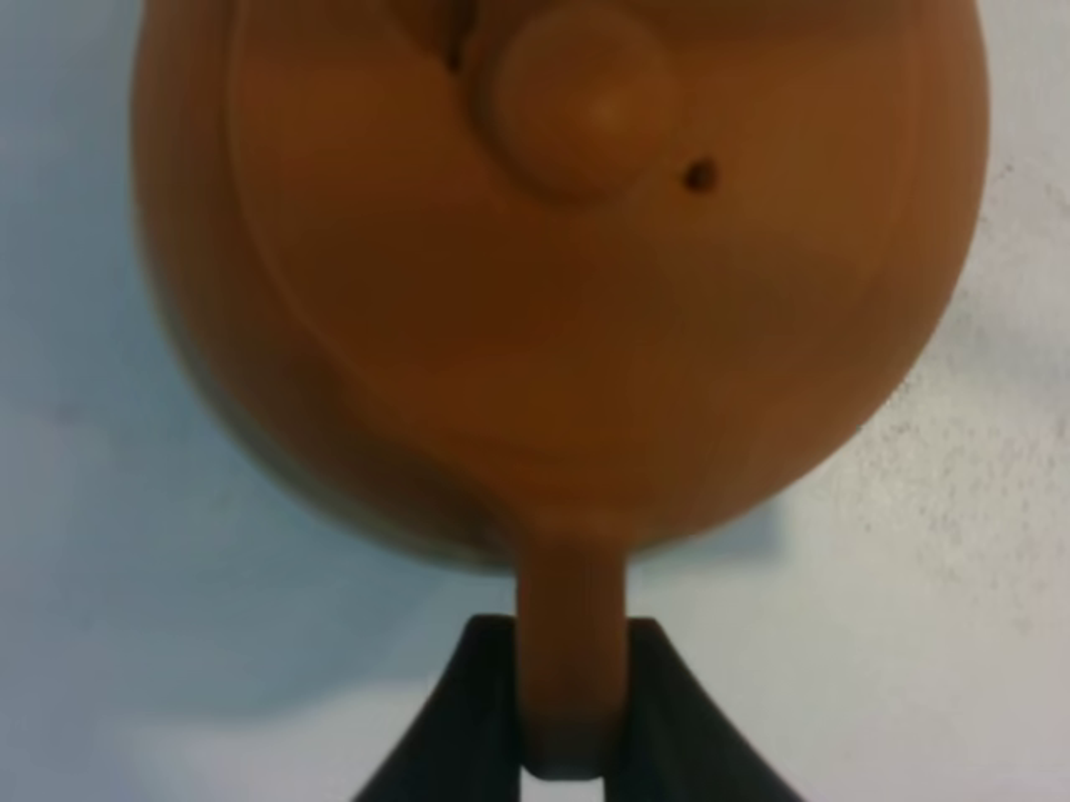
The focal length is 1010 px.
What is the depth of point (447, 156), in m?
0.106
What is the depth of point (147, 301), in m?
0.150
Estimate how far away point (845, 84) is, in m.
0.112
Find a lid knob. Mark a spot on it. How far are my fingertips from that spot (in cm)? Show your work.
Where the fingertips would meet: pixel (571, 655), depth ≈ 12.4 cm
Lid knob: pixel (577, 102), depth ≈ 10.5 cm
Forward = object depth - fingertip depth = 10.5 - 12.4 = -1.9 cm
Right of the fingertips ≈ 0.0 cm
Down from the fingertips ≈ -6.2 cm
Straight-line distance = √(forward² + right² + down²) = √((-1.9)² + 0.0² + (-6.2)²) = 6.5 cm
